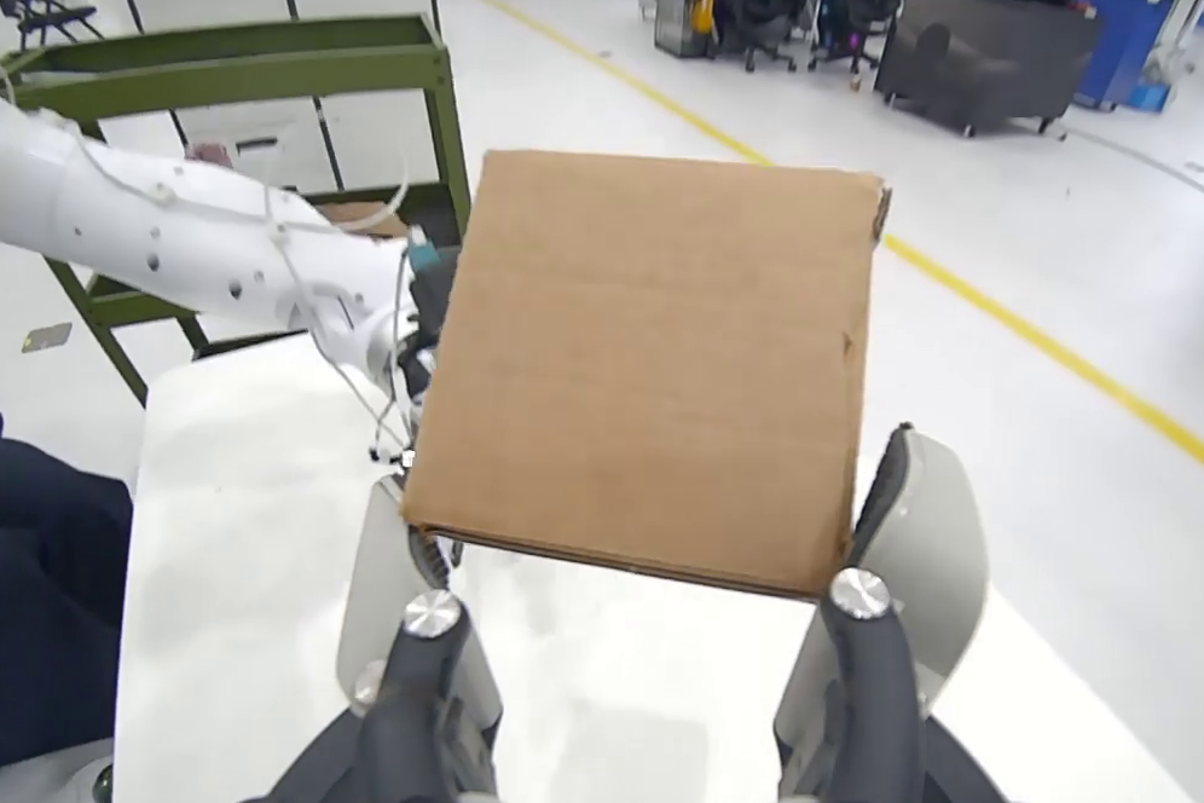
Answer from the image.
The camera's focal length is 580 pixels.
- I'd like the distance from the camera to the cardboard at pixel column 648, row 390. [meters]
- From the lens, the cardboard at pixel column 648, row 390 is about 0.107 meters away.
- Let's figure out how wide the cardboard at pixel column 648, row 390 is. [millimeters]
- Edge to edge, the cardboard at pixel column 648, row 390 spans 81 millimeters.
